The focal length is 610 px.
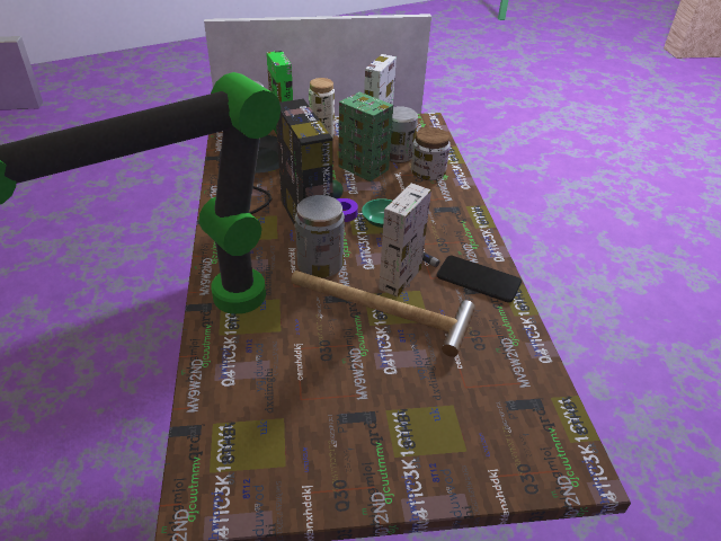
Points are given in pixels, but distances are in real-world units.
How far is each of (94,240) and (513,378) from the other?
6.300 ft

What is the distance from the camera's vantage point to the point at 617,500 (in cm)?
80.0

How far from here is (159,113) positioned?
0.81 meters

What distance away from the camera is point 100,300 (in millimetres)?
2101

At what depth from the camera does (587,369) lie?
194.3cm

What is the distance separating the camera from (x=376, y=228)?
1229 millimetres

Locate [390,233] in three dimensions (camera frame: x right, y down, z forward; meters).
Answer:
(0.049, -0.060, 1.000)

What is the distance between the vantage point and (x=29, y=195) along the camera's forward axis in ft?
8.43

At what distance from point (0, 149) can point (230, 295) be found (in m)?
0.40

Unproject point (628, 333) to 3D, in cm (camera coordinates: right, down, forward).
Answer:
(89.9, 21.0, 207.0)

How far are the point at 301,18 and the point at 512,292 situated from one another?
40.59 inches

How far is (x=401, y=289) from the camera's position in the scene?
3.540ft

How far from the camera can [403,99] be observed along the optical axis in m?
1.86

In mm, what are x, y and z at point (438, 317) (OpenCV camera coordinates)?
(129, 77, 1007)

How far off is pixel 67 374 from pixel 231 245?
1214mm

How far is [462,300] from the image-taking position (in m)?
1.08

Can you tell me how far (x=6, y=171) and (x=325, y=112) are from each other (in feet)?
2.59

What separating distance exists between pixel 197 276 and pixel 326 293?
9.51 inches
